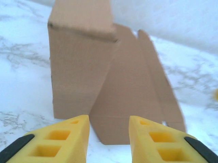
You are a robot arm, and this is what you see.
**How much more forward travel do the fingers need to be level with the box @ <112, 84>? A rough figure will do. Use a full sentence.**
Only counting the approach direction, the box @ <112, 84> is forward of the fingertip plane by 18 centimetres.

